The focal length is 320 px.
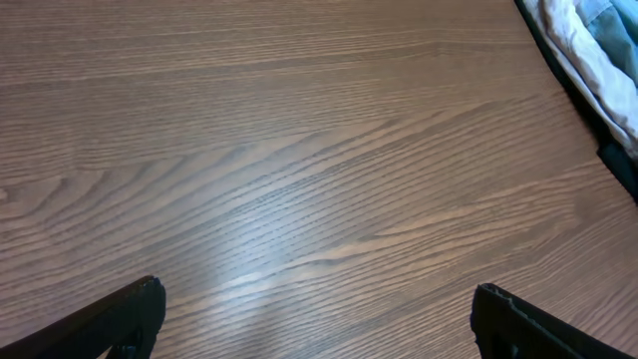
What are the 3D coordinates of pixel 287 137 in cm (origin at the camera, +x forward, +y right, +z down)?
(33.3, -3.3, -4.5)

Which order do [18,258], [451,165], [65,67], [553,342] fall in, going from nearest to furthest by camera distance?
1. [553,342]
2. [18,258]
3. [65,67]
4. [451,165]

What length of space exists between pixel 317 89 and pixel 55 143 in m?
0.248

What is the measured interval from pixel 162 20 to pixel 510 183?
44.7 cm

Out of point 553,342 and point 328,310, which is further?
point 328,310

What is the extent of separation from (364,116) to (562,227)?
11.86 inches

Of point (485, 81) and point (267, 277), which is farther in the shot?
point (485, 81)

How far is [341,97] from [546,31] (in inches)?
15.41

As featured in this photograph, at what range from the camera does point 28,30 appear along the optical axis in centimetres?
28.6

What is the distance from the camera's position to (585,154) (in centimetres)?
47.8

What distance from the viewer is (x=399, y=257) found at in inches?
13.04

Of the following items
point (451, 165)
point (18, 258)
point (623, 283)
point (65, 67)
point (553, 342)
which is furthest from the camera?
point (623, 283)

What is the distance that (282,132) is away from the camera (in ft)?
1.093

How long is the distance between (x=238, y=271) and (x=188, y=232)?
54 millimetres

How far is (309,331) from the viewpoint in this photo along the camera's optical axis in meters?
0.282

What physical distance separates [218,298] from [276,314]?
0.167ft

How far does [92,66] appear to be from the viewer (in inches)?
11.55

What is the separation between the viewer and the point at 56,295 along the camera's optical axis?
0.235 meters

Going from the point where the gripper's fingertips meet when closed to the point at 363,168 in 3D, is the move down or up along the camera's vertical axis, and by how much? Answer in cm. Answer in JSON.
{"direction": "up", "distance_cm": 4.7}

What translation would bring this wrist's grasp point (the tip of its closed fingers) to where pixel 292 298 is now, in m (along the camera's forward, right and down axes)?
(0.191, -0.023, 0.071)

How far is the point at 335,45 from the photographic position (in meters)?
0.391

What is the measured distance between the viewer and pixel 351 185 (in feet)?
1.113

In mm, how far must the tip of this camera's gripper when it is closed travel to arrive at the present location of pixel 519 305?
52

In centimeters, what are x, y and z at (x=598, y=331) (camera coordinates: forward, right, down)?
(38.4, 33.3, 18.1)

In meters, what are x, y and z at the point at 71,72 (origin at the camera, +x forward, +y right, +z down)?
(0.286, -0.222, -0.097)

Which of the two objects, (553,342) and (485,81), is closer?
(553,342)

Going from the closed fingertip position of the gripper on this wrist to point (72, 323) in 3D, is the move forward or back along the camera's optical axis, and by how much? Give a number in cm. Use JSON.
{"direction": "back", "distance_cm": 3.1}
